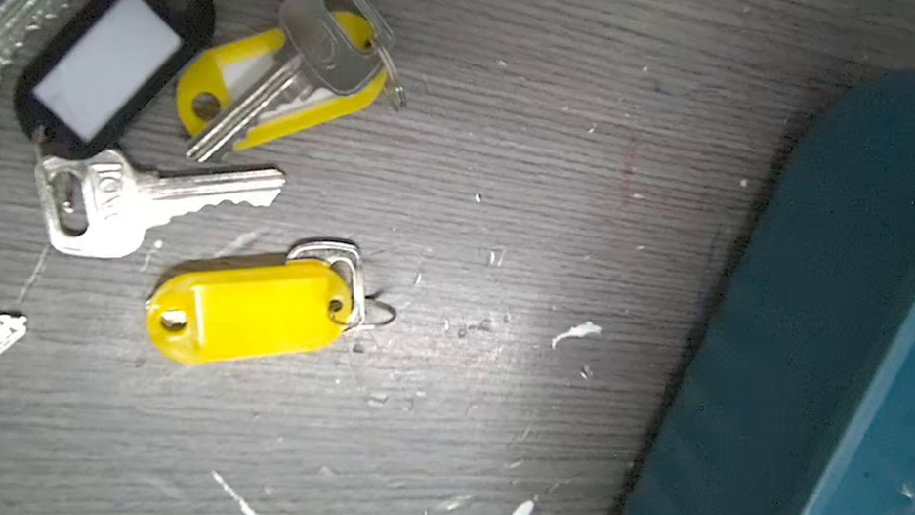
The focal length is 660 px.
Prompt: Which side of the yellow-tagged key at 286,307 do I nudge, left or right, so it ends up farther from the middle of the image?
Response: Right.

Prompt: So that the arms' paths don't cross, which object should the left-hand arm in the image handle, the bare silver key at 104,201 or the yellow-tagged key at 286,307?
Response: The bare silver key.

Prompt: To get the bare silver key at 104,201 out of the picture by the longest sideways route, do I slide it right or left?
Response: Right.

